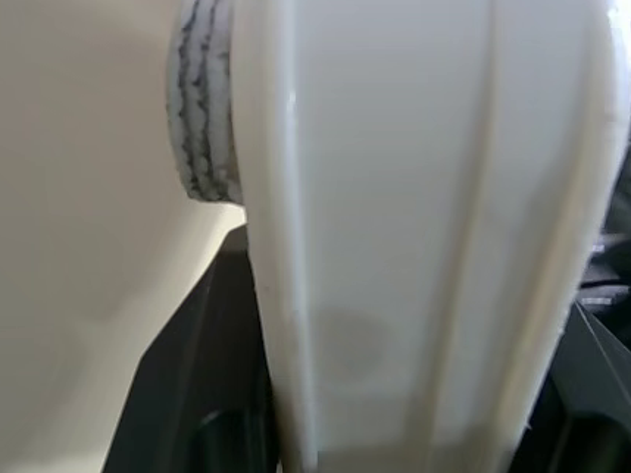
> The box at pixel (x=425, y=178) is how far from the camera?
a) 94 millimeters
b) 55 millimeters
b
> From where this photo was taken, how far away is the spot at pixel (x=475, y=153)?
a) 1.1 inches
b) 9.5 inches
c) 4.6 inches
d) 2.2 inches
d
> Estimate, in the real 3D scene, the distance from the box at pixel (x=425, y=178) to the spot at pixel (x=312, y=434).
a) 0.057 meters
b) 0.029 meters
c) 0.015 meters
b
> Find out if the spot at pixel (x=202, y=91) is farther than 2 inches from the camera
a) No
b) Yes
b
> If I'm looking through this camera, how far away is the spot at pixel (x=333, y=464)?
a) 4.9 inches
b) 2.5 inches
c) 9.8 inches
b
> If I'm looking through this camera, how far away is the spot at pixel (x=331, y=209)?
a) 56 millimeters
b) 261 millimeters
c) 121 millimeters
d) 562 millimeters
a
